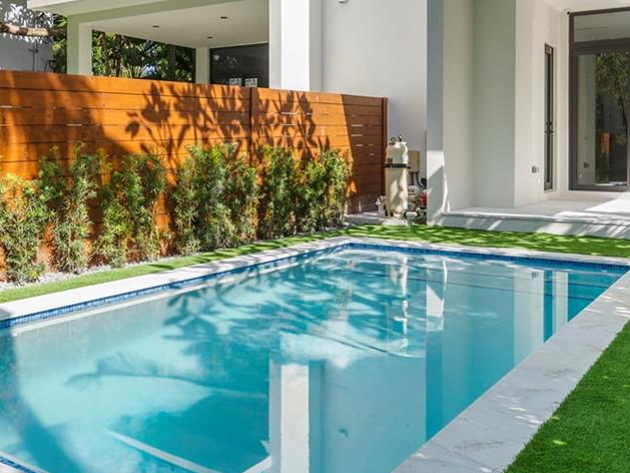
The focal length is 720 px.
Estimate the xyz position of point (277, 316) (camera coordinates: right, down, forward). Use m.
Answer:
(-0.38, 0.74, 7.09)

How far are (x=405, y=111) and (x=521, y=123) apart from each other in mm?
2175

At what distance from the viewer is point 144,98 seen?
336 inches

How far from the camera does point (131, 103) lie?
8.36 m

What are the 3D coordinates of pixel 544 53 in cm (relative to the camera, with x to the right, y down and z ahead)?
(430, -351, 1383)

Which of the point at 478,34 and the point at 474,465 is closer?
the point at 474,465

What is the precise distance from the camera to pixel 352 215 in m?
13.0

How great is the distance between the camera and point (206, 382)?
17.6ft

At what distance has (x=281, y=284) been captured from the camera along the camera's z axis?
838 cm

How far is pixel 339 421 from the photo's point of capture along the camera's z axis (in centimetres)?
480

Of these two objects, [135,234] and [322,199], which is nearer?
[135,234]

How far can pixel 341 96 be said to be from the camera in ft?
39.7

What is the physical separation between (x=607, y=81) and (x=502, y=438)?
1369 cm

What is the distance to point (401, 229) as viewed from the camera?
1145 cm

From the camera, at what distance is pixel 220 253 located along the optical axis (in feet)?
31.2

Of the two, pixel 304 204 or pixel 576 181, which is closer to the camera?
pixel 304 204

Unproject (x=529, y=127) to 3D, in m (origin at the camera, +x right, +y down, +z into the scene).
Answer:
(3.82, -2.01, 13.27)

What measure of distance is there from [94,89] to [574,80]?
10896mm

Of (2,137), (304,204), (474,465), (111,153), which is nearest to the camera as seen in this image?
(474,465)

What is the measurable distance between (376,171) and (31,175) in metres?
7.38

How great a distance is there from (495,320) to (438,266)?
227cm

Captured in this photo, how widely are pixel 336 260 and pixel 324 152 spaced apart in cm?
246

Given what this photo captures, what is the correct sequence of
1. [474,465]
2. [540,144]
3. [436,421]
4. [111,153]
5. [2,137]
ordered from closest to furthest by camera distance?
[474,465], [436,421], [2,137], [111,153], [540,144]
